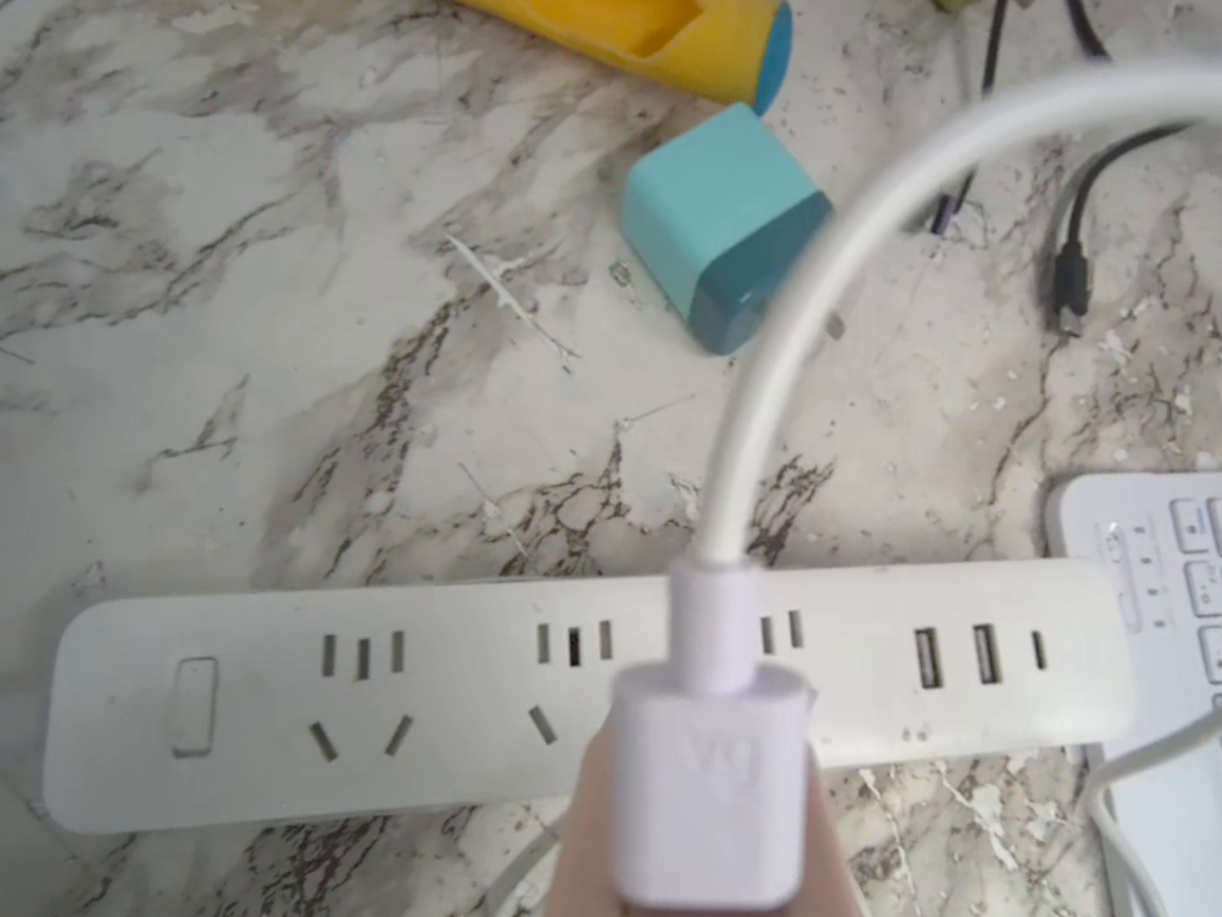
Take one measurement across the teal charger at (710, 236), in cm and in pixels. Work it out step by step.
Real span ~ 4.4 cm
Opposite edges: (656, 280), (800, 165)
Apparent span = sqrt((800 - 656)**2 + (280 - 165)**2) = 184 px
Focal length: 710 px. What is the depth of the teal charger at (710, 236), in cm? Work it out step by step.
Distance from the camera = focal length * real span / apparent span = 710 * 4.4 / 184 = 17.0 cm
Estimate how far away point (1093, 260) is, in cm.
22.1
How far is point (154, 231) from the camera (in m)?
0.18
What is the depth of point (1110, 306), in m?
0.22
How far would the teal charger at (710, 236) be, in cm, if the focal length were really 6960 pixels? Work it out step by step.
Distance from the camera = focal length * real span / apparent span = 6960 * 4.4 / 184 = 166.4 cm
